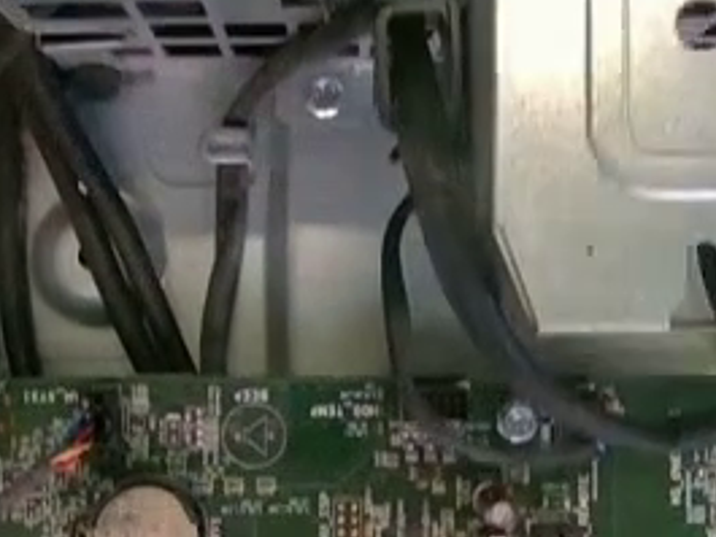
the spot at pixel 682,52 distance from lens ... 126 mm
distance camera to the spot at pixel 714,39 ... 127 mm
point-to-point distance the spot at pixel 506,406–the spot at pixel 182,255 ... 73 mm
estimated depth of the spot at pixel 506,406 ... 205 mm
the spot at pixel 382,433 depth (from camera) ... 205 mm
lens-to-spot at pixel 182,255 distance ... 222 mm
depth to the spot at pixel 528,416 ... 204 mm
